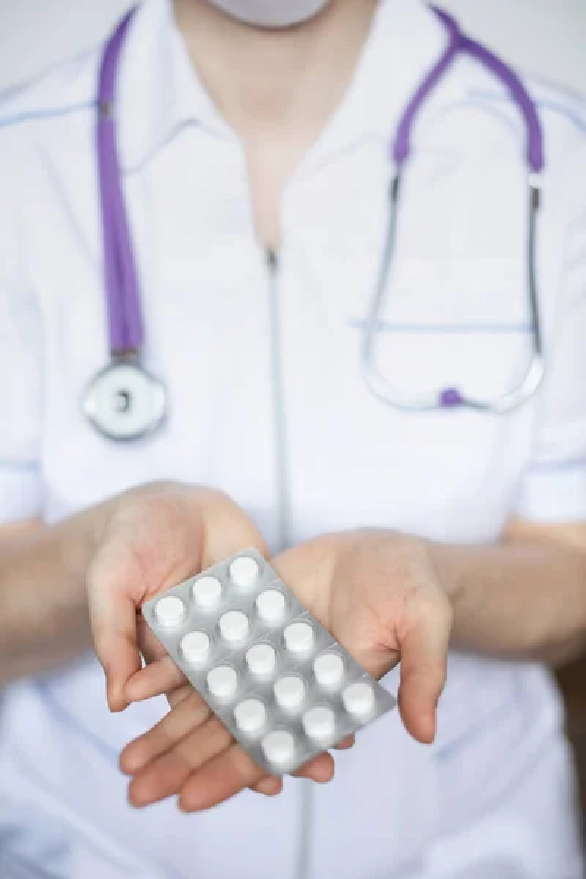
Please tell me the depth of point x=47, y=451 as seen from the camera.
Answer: Around 24.4 inches.
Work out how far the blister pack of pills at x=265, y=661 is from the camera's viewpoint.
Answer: Around 20.3 inches.
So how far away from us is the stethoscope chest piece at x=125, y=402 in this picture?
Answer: Around 23.9 inches.
